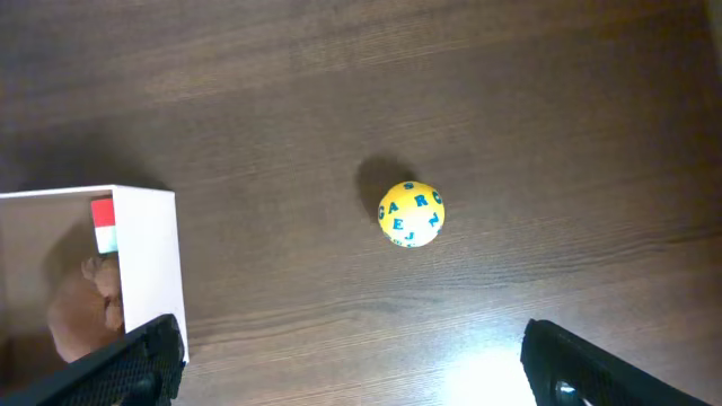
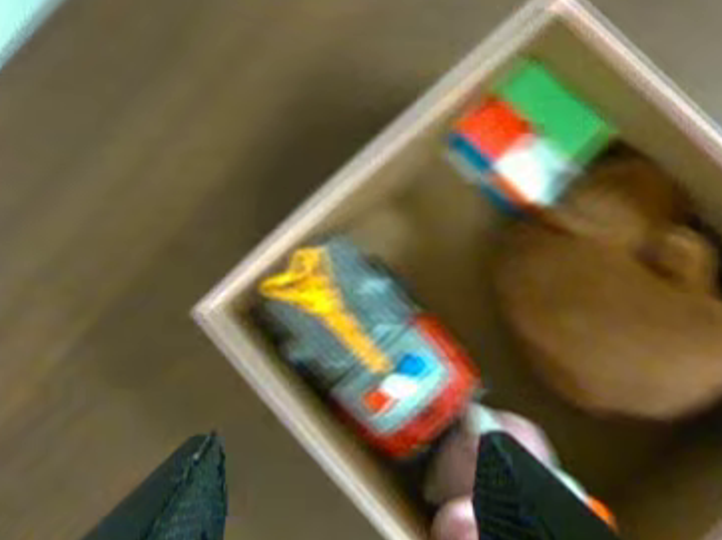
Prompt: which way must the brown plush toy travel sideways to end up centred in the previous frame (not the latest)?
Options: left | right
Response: right

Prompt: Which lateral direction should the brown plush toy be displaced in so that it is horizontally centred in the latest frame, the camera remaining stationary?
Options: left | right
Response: left

